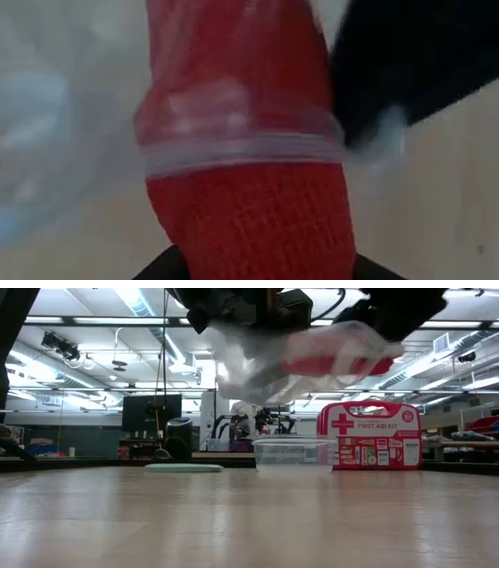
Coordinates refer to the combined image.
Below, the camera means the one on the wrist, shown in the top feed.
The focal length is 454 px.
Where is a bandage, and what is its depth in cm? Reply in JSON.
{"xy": [245, 240], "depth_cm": 8.7}
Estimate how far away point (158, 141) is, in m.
0.101
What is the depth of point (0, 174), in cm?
23.0
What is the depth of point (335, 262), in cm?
8.7
